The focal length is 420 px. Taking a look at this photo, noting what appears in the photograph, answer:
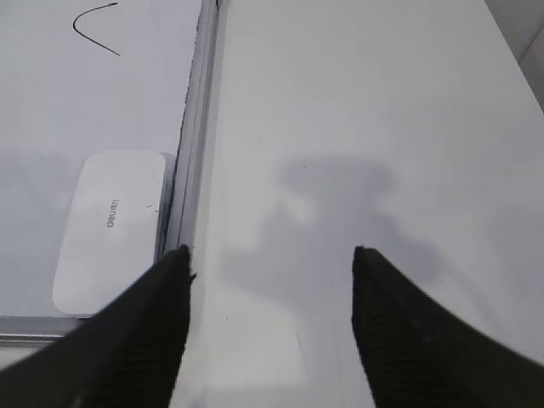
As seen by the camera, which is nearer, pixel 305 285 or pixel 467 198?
pixel 305 285

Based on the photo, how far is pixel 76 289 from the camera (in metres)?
0.27

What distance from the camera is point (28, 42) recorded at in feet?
1.45

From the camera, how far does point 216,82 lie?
0.43 meters

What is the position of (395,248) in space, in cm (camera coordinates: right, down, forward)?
(9.9, 4.9, 34.1)

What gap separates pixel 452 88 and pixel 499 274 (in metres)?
0.21

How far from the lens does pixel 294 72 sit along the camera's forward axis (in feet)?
1.48

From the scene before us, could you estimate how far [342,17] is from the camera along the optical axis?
1.674 ft

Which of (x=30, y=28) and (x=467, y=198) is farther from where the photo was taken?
(x=30, y=28)

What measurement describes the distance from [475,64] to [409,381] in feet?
1.58

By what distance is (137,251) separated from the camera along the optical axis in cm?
28.0

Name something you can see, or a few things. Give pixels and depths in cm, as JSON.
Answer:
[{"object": "eraser", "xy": [109, 228], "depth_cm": 28.7}]

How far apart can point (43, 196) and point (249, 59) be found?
0.25 meters

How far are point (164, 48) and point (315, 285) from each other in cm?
29.9

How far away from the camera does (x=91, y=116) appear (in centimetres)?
39.0

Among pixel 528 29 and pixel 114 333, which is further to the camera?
pixel 528 29

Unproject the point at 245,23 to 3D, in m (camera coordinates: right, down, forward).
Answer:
(-0.034, -0.194, 0.491)

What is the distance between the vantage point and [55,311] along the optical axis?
0.937 feet
